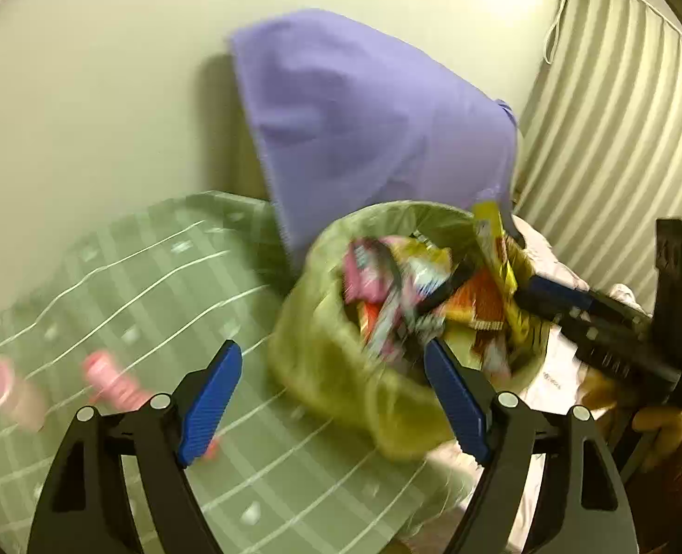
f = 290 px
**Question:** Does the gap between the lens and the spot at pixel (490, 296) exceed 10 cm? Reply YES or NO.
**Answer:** YES

